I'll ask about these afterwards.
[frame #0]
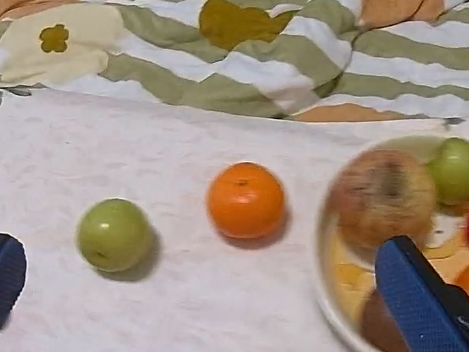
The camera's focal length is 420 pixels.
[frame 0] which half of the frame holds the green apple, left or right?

left

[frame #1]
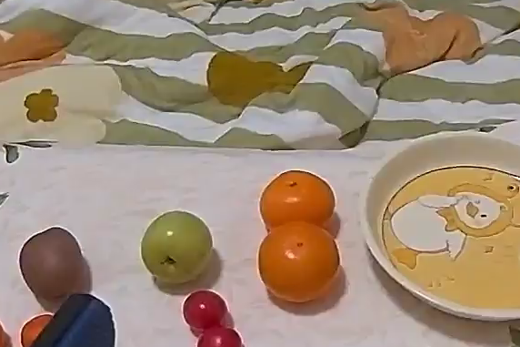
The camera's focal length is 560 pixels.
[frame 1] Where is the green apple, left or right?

left

